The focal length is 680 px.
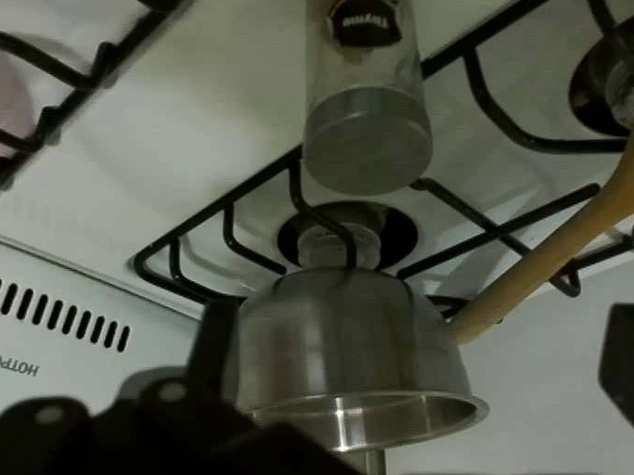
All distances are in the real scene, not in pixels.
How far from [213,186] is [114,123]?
2.68 inches

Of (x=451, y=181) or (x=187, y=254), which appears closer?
(x=451, y=181)

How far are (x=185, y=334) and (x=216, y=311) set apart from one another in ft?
1.274

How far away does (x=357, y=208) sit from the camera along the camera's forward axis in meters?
0.406

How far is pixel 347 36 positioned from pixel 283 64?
8.3 centimetres

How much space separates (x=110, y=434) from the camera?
109 mm

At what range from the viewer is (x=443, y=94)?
0.330 meters

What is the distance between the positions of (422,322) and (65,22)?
0.784 ft

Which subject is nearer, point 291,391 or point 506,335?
point 291,391

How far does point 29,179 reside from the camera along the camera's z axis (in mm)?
380

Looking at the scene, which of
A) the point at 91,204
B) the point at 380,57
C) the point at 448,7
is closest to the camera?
the point at 380,57

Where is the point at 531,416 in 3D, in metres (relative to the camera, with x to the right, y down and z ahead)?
(0.158, 0.132, 0.508)

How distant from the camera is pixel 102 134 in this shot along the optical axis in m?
0.350

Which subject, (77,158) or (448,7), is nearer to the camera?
(448,7)

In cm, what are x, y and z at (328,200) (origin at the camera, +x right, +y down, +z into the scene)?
(0.6, -2.1, 40.0)

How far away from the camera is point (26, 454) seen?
9.5cm

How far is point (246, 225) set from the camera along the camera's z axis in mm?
421

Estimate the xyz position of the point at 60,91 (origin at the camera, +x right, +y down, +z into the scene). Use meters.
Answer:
(-0.124, -0.071, 0.326)

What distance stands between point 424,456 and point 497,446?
0.256ft

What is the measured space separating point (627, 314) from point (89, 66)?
259mm

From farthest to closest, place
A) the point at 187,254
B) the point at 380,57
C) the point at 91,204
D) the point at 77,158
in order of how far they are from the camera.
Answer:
the point at 187,254, the point at 91,204, the point at 77,158, the point at 380,57

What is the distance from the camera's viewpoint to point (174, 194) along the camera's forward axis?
393 mm

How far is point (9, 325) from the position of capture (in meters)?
0.430
